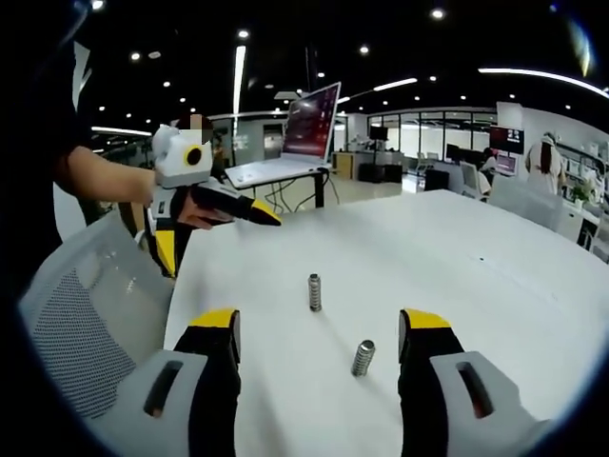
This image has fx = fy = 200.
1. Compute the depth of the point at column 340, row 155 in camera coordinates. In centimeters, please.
526.2 cm
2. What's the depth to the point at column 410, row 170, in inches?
211.4 in
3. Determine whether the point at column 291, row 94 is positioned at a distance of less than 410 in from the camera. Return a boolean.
true
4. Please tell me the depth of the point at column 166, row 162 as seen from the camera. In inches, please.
7.6 in
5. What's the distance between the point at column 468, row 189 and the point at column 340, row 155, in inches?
149.5 in
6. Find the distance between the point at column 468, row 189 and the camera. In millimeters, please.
1962 mm
